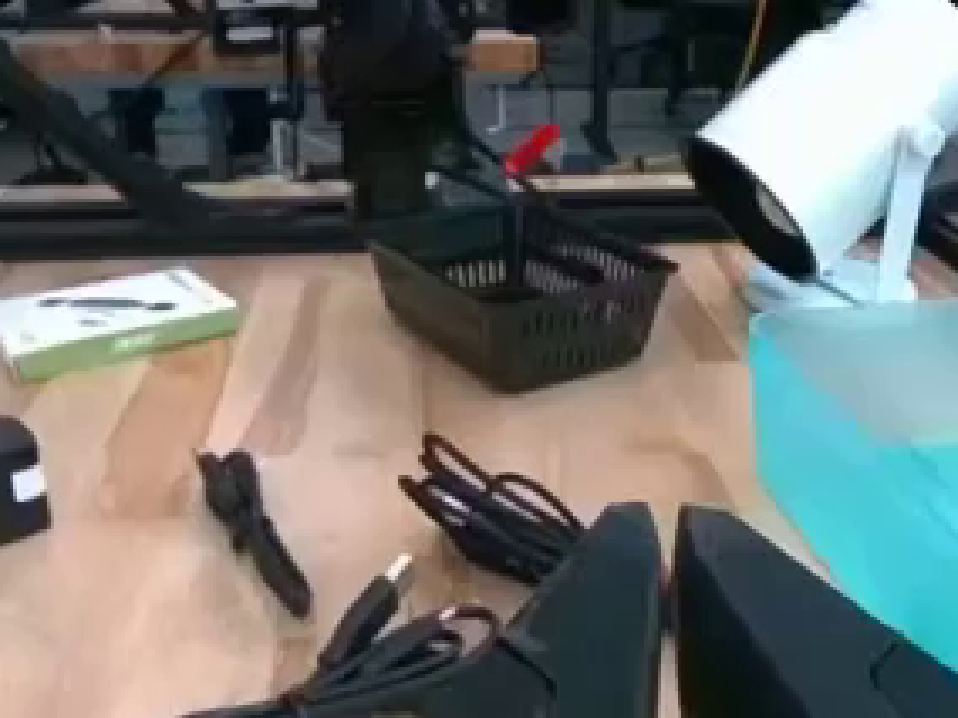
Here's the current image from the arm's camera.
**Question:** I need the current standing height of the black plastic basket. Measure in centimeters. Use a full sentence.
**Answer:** The black plastic basket rises 4.9 centimetres from the tabletop.

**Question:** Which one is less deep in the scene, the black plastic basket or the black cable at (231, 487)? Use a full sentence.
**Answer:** Looking at the black plastic basket and the black cable at (231, 487), the camera sits closer to the black cable.

